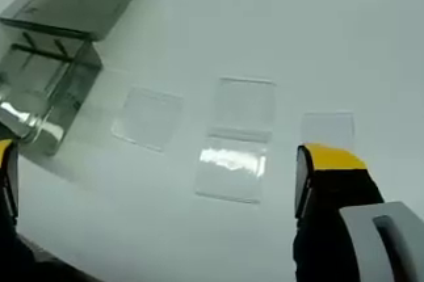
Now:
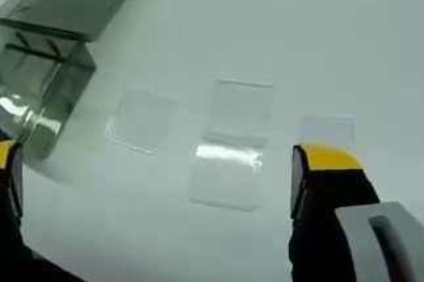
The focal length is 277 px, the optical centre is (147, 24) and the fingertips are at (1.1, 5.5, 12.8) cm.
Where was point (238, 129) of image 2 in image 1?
[243, 126]
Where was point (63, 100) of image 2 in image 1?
[71, 98]
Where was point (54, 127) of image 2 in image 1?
[61, 125]
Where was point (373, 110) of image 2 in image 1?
[372, 107]
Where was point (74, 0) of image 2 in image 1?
[79, 2]
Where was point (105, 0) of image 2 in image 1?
[111, 2]
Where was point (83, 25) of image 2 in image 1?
[90, 25]
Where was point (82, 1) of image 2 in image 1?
[87, 3]
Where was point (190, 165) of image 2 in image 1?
[196, 161]
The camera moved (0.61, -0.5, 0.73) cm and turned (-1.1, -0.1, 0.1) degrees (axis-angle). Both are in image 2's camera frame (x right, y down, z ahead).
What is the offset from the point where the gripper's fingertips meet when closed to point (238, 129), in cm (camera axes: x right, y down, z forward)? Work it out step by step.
Match in image 1: (243, 126)
Lens distortion: too large to triangulate
Depth by eye ≈ 20.0 cm
Right of the camera ≈ 7.2 cm
Down from the camera ≈ 8.4 cm
From the fingertips = (right, down, depth) - fingertips = (7.2, 8.4, 20.0) - (1.1, 5.5, 12.8) = (6.1, 2.9, 7.2) cm
Would closing now pinch that exact spot? no
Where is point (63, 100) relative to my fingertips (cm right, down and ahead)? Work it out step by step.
Match in image 1: (71, 98)
Lens distortion: small
Without the rotation = (71, 98) rotated by (1.1, 0.1, -0.1) degrees = (72, 92)
Shift in x = 72 - 63 = 9 px, too small to triangulate
Depth by eye ≈ 23.1 cm
Right of the camera ≈ -7.5 cm
Down from the camera ≈ 6.7 cm
From the fingertips = (right, down, depth) - fingertips = (-7.5, 6.7, 23.1) - (1.1, 5.5, 12.8) = (-8.6, 1.2, 10.3) cm
Would closing now pinch that exact spot? no
